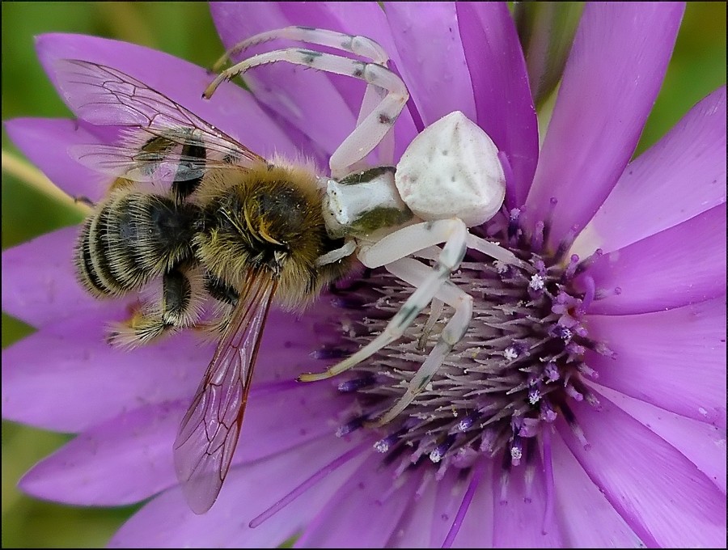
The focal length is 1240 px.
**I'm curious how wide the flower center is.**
Approx. 1.2 cm.

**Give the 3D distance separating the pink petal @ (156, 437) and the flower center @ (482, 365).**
Approx. 1.5 cm.

